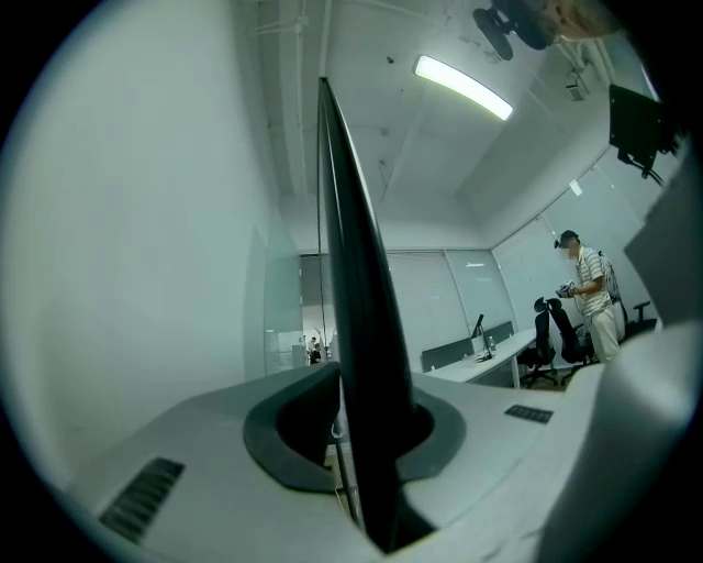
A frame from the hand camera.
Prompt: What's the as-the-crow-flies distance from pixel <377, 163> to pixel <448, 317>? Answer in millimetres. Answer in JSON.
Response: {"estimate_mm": 2428}

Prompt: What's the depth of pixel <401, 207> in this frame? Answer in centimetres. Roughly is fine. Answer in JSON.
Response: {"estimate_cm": 254}

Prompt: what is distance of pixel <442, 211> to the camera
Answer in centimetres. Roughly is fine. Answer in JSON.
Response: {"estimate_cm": 269}

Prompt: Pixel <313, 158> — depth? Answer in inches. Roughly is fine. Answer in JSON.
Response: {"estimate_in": 75}

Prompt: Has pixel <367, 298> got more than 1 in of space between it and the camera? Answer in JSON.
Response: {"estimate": true}

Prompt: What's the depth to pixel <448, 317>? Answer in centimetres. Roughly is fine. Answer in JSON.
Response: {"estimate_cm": 201}

